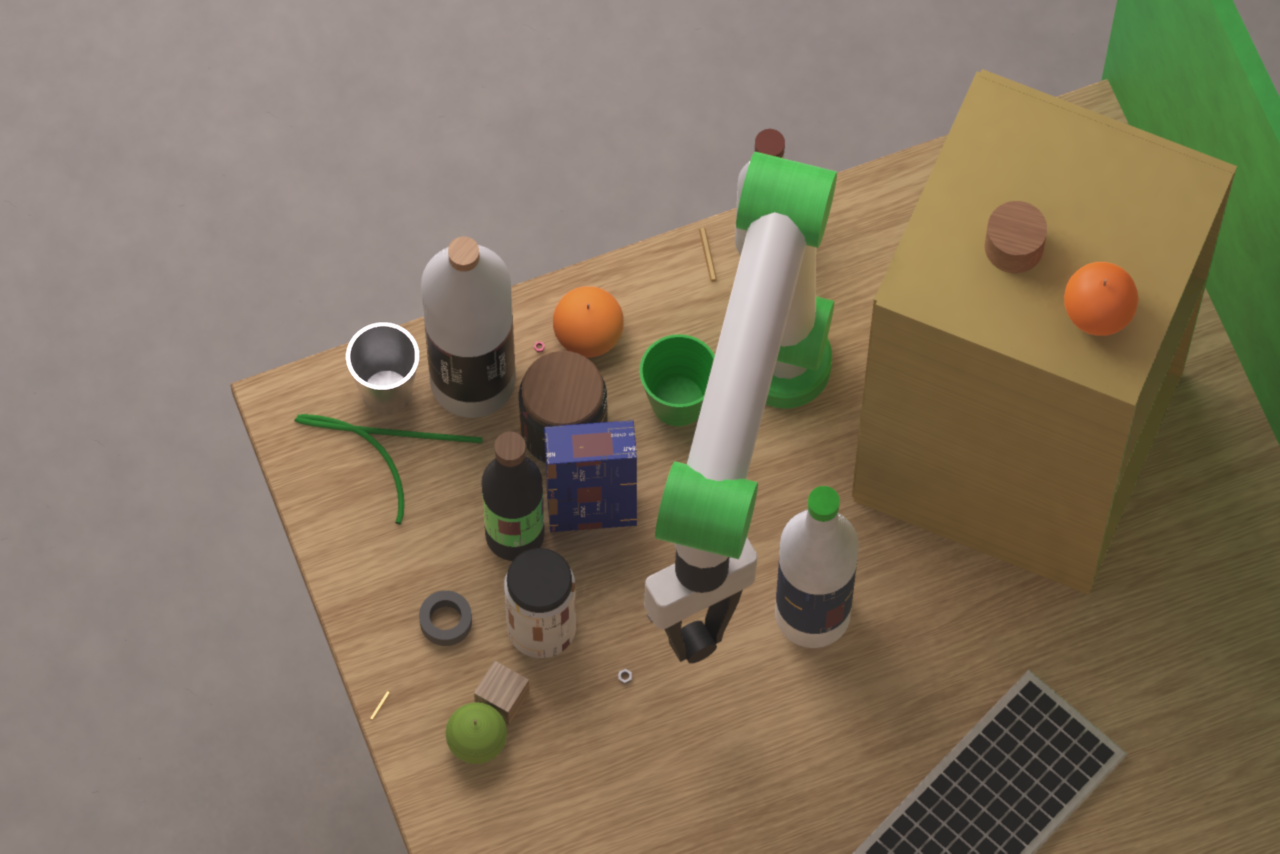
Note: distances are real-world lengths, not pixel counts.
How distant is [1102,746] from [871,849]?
9.98 inches

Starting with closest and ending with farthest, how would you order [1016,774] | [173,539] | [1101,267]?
1. [1101,267]
2. [1016,774]
3. [173,539]

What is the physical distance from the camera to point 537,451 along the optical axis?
5012mm

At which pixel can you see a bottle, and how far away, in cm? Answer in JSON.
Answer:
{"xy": [512, 499], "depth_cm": 485.4}

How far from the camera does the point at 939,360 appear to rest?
462.3cm

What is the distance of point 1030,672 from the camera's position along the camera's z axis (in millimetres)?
4934

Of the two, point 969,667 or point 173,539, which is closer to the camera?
point 969,667

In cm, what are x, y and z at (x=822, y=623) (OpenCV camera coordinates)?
(18.0, 19.4, 489.6)

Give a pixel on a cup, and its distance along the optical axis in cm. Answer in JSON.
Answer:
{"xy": [383, 366], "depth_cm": 506.1}

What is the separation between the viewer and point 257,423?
5.051 metres

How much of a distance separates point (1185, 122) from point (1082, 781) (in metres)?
0.669

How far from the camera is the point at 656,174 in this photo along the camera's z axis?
6.018 m

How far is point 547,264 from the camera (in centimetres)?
597.2

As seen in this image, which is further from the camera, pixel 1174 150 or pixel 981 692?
pixel 981 692

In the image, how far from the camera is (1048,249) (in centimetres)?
459.3

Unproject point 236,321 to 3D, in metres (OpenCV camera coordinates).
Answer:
(-0.483, -0.126, 5.942)

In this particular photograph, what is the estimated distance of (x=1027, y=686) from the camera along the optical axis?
4925mm

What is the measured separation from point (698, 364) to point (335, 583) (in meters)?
0.429

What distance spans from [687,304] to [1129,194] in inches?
25.26
